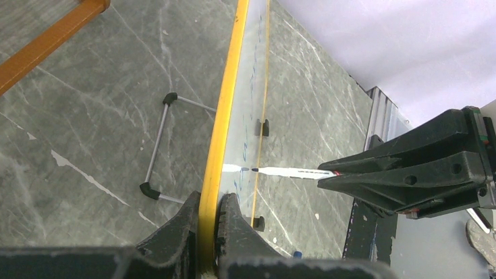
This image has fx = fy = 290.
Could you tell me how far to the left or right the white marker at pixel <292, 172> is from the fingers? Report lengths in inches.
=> Should be 2.8 in to the right.
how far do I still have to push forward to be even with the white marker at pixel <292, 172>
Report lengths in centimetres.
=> 9.1 cm or so.
